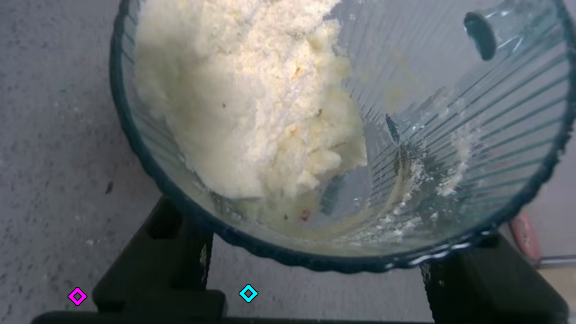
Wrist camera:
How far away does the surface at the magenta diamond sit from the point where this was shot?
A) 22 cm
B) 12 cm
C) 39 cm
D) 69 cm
A)
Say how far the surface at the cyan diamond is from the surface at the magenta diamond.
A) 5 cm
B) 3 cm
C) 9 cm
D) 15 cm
D)
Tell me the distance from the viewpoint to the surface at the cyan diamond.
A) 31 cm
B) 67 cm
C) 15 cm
A)
